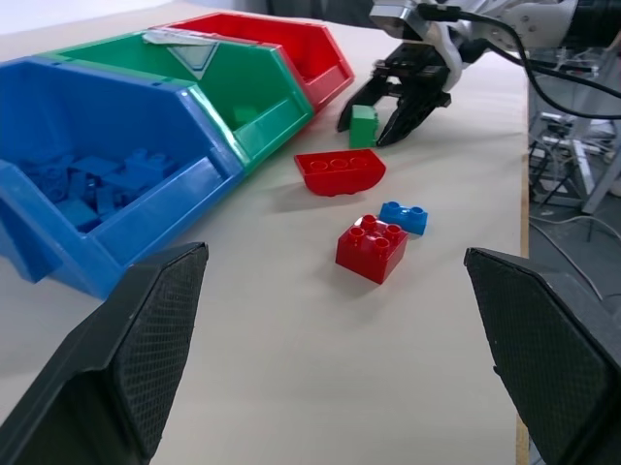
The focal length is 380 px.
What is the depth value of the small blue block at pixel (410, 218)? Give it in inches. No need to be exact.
10
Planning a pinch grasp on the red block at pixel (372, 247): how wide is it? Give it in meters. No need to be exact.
0.04
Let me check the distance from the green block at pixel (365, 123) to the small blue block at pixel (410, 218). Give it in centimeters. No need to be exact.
13
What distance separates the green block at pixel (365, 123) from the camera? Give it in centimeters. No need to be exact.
34
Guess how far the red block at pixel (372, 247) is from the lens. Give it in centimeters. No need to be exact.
21
